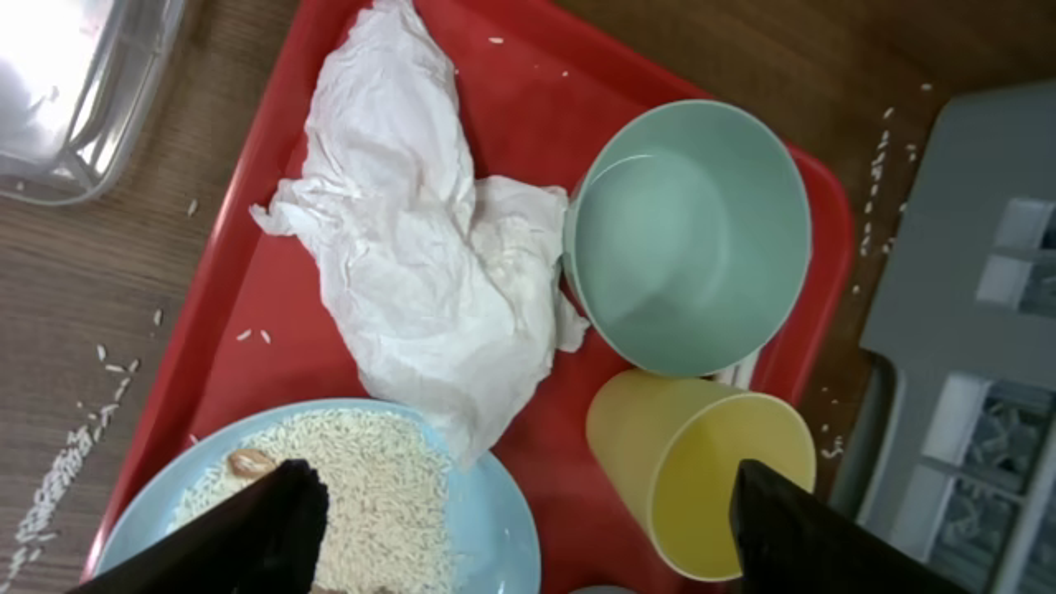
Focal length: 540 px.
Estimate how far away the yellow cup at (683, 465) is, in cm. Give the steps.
True span ≈ 6.3 cm
Edge pixels: (637, 521), (744, 393)
Span in the image = √((744 − 637)² + (521 − 393)²) = 167 px
Distance = focal length × true span ÷ span in the image = 540 × 6.3 ÷ 167 = 20.4 cm
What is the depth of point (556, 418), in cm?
27.6
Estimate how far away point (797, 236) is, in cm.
24.8
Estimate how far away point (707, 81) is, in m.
0.279
